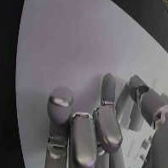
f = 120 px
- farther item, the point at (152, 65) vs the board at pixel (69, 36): The point at (152, 65).
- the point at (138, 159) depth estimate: 29.6 centimetres.
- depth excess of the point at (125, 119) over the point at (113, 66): 3.7 centimetres.
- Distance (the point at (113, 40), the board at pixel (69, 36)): 5.0 centimetres.
